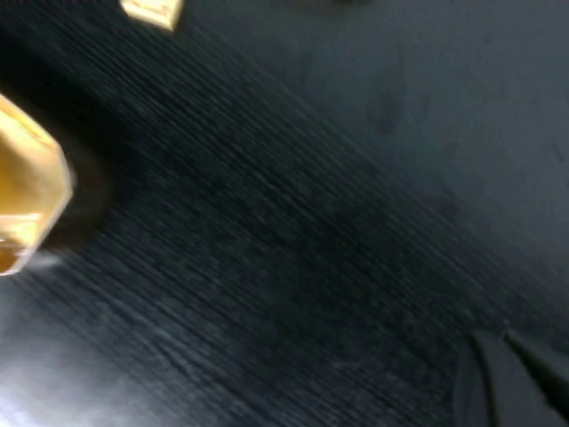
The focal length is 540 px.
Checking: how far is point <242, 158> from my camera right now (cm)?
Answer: About 37.6 centimeters.
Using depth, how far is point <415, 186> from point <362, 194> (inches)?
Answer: About 1.5 inches.
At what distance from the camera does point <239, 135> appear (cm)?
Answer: About 37.6 centimeters.
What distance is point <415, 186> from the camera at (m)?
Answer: About 0.383 meters.
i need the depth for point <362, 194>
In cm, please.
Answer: About 38.0 centimeters.
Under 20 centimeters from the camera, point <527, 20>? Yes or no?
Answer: No.
